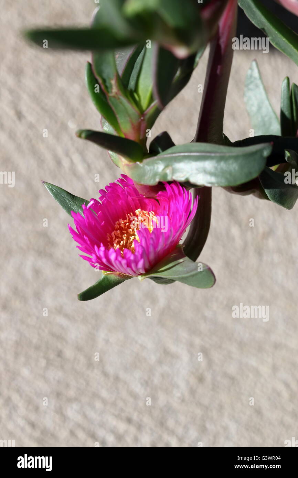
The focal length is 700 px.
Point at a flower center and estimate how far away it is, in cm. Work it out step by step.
Pixel: (131, 229)
Edges: (109, 246), (153, 212)
Size in the image = √((153 − 109)² + (246 − 212)²) = 56 px
True size ≈ 1.8 cm
Distance = focal length × true size ÷ size in the image = 700 × 1.8 ÷ 56 = 22.5 cm
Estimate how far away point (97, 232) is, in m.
0.22
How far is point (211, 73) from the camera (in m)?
0.20
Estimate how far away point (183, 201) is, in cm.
20.9
